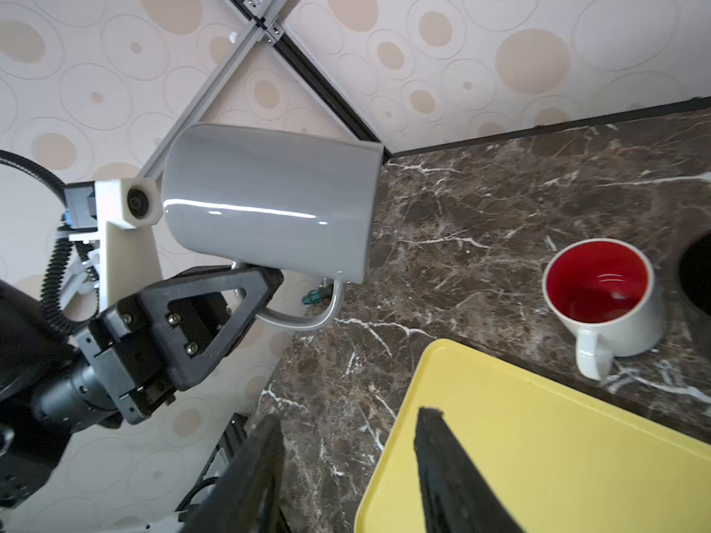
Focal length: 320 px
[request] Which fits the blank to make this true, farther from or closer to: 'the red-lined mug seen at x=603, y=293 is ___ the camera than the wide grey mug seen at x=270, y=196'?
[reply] farther from
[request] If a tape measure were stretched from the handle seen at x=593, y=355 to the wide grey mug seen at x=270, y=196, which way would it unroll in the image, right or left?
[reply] left
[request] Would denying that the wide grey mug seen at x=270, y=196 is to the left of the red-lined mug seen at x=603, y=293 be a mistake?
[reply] yes
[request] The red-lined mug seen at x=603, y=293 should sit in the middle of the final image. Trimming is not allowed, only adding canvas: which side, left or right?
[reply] right
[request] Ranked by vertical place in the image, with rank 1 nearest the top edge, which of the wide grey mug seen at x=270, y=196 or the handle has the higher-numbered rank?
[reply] the handle
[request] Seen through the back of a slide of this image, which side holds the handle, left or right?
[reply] left
